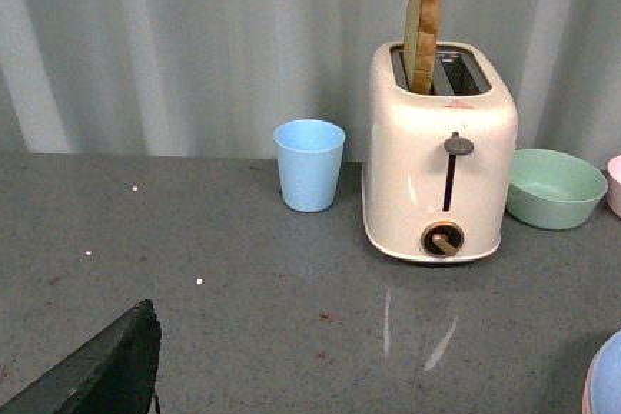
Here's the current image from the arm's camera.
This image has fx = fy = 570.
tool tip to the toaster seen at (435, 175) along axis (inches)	14.3
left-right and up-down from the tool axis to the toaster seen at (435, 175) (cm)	7.4 right, 15.8 down
